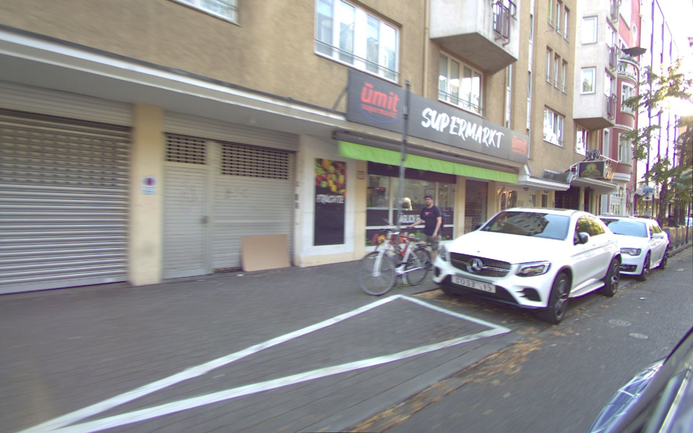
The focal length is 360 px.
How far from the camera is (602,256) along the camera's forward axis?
6.23 meters

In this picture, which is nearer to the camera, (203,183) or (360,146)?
(203,183)

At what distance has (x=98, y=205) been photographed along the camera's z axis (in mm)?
6032

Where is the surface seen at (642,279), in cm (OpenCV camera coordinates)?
(723, 156, 862)

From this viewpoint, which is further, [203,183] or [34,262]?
[203,183]

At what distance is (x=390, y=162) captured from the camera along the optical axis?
8.62m

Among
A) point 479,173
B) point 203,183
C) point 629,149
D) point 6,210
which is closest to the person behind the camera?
point 6,210

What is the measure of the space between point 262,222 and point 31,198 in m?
3.92

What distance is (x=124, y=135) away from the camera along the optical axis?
6.24 metres

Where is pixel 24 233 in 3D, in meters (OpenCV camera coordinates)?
(-4.78, 0.30, 5.38)

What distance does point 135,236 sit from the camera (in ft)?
19.8

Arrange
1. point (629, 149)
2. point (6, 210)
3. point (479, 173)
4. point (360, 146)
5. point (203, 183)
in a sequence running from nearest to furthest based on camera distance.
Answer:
point (6, 210) → point (203, 183) → point (360, 146) → point (479, 173) → point (629, 149)

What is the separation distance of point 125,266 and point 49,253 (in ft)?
3.56

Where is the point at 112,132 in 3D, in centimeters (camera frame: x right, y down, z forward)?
(-393, -132, 614)

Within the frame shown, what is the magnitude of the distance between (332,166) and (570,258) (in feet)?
17.4

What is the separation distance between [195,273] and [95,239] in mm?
1767

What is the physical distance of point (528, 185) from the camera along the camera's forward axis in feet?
50.0

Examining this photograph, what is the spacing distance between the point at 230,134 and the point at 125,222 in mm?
2477

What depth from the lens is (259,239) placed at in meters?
8.02

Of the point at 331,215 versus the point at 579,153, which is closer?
the point at 331,215

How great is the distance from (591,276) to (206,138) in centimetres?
734

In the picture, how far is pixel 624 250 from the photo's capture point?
725cm

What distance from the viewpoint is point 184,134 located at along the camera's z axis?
6.78m
